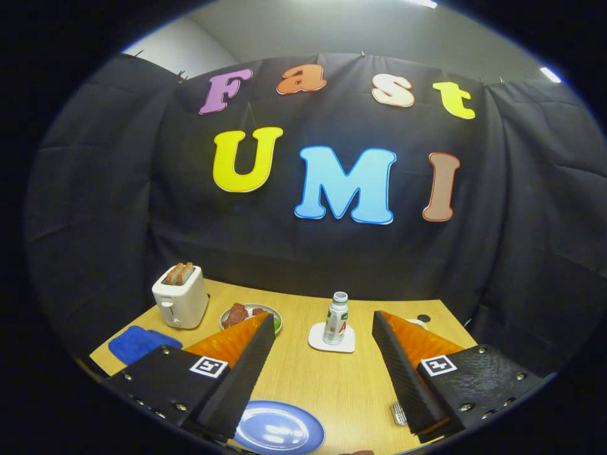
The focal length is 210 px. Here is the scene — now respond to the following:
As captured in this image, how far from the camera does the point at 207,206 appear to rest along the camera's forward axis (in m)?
0.783

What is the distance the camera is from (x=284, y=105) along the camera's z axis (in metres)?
0.642

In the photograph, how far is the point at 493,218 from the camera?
0.564 metres

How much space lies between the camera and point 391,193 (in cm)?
64.7

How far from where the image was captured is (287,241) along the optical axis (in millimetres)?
754

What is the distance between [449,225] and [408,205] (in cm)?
19.7

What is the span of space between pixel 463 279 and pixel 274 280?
79.5 cm

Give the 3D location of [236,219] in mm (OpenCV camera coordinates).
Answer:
(-261, -36, 772)

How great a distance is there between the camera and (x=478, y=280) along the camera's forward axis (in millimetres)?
625

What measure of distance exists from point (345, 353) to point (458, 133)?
37.55 inches

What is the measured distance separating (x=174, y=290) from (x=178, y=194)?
1.666ft

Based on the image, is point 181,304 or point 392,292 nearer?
point 181,304

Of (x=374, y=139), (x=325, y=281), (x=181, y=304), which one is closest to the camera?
(x=181, y=304)

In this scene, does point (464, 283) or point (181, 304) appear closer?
point (181, 304)

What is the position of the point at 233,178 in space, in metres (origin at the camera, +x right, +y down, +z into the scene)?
(-0.269, -0.213, 0.740)

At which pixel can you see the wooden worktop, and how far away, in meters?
[296,385], 0.354 meters

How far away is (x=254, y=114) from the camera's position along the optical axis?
26.33 inches

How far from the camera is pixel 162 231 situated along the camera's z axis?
0.853 metres
